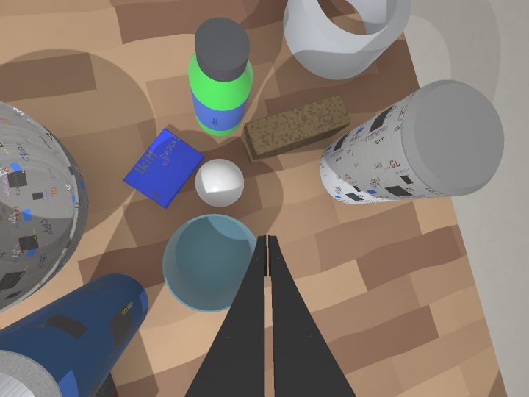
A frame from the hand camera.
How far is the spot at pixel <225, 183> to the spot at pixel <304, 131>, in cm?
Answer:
7.6 centimeters
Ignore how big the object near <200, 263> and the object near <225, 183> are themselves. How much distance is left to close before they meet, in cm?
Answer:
0.6 centimeters
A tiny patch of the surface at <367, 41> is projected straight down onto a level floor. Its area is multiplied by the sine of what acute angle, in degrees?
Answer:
90°
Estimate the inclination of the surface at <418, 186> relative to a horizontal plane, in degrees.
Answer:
90°
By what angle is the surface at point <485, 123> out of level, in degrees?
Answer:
0°
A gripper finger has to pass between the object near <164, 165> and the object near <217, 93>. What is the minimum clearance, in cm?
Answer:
2.0 centimeters
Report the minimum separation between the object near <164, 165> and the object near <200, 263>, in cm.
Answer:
2.3 centimeters
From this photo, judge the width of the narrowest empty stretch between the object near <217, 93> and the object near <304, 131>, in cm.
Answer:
0.8 centimeters
